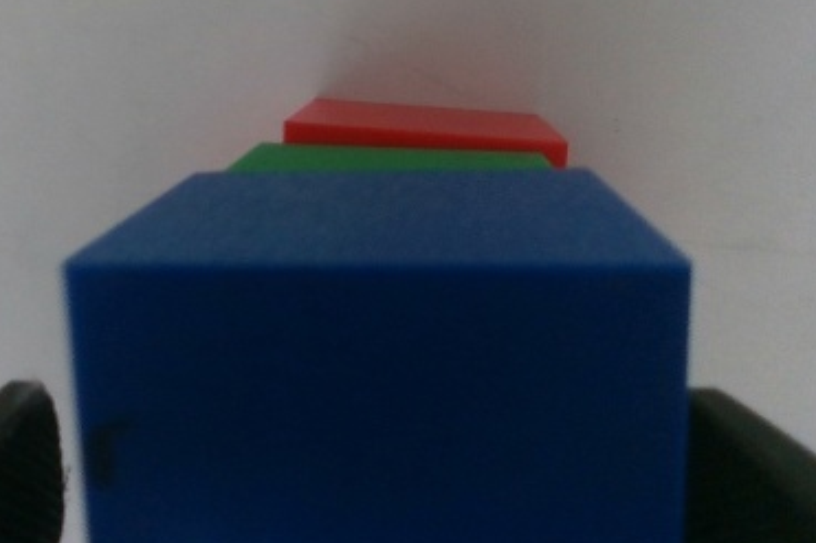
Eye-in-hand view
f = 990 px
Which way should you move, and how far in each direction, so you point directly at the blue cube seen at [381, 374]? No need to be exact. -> 0 cm to the right and 2 cm up
